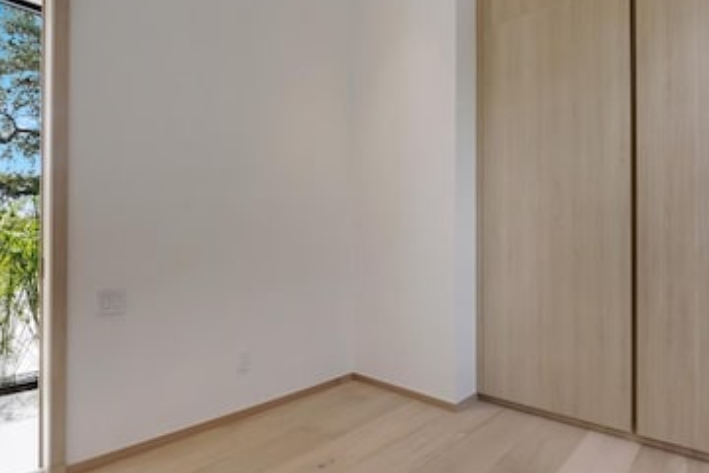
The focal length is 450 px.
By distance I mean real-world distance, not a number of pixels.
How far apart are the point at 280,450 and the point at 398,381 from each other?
1.00 metres

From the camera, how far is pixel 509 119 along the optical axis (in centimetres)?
263

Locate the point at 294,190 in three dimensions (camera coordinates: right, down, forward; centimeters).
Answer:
(-38, -29, 279)

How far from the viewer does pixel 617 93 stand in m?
2.24

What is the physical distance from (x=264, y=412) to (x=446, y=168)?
1.77 meters

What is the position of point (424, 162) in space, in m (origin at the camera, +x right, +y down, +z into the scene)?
(0.42, -0.45, 2.76)

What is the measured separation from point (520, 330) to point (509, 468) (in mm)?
821

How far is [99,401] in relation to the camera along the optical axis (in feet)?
6.34

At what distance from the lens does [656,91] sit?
213 cm

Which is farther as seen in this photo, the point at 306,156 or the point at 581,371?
the point at 306,156

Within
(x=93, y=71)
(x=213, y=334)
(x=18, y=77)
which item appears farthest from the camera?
(x=18, y=77)

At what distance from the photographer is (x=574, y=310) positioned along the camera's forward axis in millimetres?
2392

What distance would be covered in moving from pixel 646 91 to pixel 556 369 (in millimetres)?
1470

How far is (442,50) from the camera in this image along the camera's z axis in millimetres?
2681

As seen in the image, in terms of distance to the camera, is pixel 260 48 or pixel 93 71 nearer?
pixel 93 71

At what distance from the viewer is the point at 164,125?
7.06ft

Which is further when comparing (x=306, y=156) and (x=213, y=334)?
(x=306, y=156)

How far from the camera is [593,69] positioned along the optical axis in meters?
2.32

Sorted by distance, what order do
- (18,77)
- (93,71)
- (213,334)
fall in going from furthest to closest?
(18,77), (213,334), (93,71)

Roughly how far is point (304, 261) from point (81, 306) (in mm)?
1290

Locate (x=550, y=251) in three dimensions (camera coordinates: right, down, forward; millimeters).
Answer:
(1069, 84, 2474)

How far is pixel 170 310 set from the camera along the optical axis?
2.18m

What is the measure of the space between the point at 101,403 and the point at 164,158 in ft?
3.75
